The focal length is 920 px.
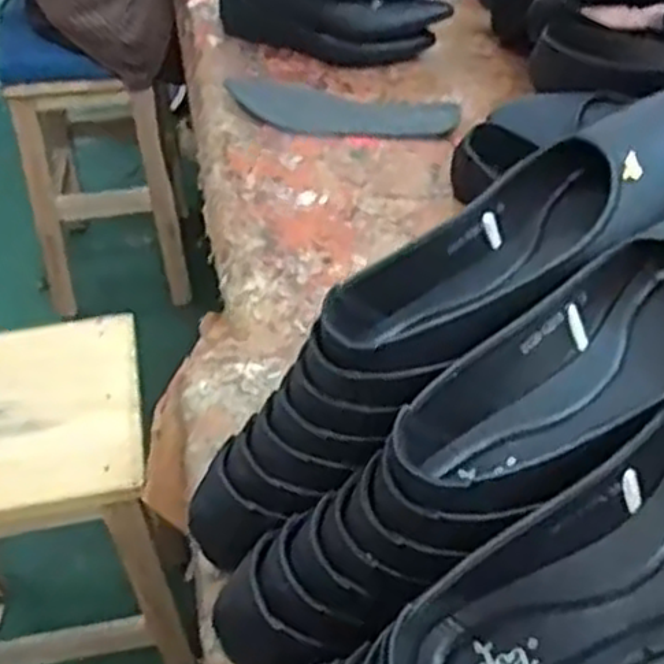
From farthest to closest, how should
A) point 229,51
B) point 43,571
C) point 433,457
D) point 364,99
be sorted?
point 43,571
point 229,51
point 364,99
point 433,457

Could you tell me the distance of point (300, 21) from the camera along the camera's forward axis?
109.3 centimetres

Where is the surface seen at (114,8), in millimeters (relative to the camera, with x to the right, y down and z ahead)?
(-339, -503, 1426)

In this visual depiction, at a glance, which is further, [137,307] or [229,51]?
[137,307]

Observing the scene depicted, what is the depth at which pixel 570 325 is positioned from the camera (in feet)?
1.550

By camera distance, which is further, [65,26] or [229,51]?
[65,26]

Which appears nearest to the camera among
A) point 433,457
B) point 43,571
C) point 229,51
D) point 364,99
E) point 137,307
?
point 433,457

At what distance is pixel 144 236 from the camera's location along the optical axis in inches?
78.02

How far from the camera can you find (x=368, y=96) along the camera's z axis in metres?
1.014

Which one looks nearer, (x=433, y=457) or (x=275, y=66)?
(x=433, y=457)

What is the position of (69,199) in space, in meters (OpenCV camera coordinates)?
(-0.495, -0.250, 1.724)

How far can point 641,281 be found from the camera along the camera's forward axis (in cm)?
48.0

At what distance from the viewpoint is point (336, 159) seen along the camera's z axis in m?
0.929

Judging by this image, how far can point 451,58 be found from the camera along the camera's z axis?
3.479 feet

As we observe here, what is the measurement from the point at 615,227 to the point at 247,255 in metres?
0.404

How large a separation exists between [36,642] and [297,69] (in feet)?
2.558

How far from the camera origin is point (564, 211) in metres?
0.538

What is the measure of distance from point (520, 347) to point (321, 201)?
441mm

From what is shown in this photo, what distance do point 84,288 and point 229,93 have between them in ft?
2.952

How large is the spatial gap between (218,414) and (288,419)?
0.518 feet

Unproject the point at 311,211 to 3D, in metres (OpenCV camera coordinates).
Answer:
(-0.019, -0.113, 0.863)

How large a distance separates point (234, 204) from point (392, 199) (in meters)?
0.151

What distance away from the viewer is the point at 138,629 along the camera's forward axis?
3.678 feet
